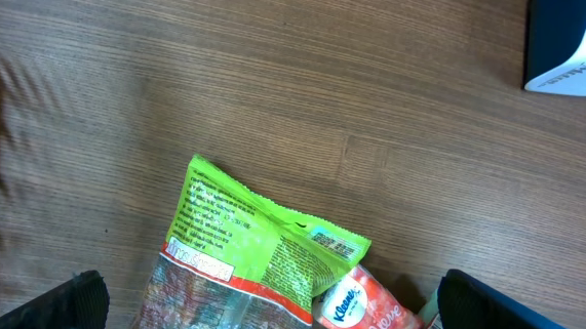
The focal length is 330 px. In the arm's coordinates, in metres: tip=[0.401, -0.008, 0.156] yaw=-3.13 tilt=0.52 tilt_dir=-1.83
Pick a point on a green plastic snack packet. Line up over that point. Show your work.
Green plastic snack packet: at (255, 255)
Where the gripper would land: (244, 228)
Error right in the image ≈ 0.007 m
Error up in the image ≈ -0.017 m
Image right, in the arm's axes = (cos(yaw), sin(yaw)) = (cos(-3.13), sin(-3.13)) = (-1.000, -0.012)
Image up, in the arm's axes = (-sin(yaw), cos(yaw)) = (0.012, -1.000)
Move = error right × image right + error up × image up = 0.007 × (-1.000, -0.012) + (-0.017) × (0.012, -1.000) = (-0.007, 0.017) m
Goal = tip + move = (0.401, -0.008) + (-0.007, 0.017) = (0.394, 0.009) m
Distance to move = √((-0.007)² + 0.017²) = 0.018 m
Lined up before moving (within 0.02 m)? 0.018 < 0.02, so yes
